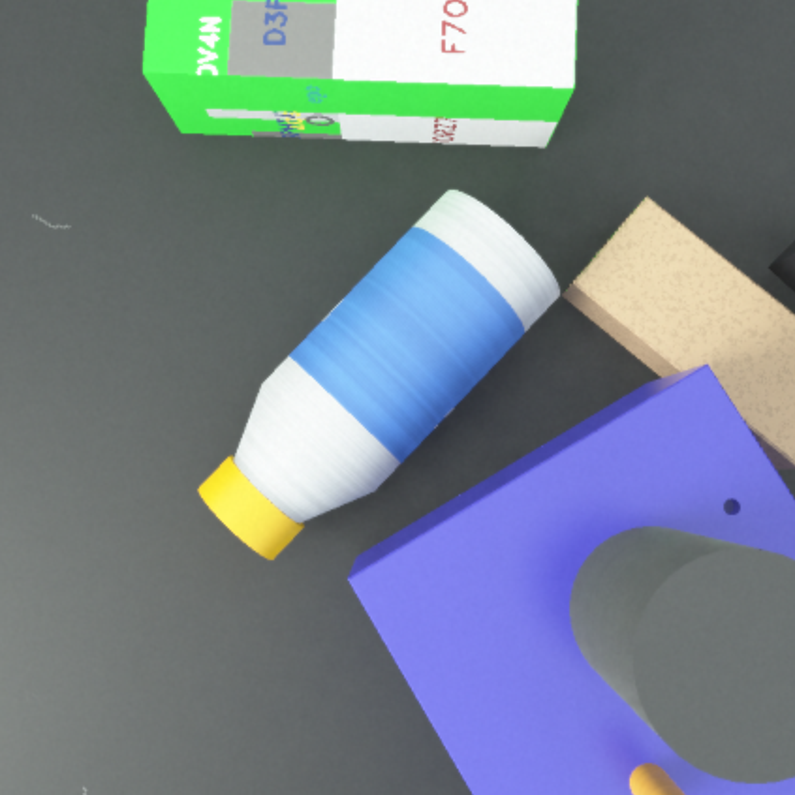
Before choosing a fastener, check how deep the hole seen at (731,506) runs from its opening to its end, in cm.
0.5
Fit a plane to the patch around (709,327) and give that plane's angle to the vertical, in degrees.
90
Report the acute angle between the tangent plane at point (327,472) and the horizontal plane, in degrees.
37
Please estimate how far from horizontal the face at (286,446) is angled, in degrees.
25
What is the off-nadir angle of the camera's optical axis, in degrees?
4
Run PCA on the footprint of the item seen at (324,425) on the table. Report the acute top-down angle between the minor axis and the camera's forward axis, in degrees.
47
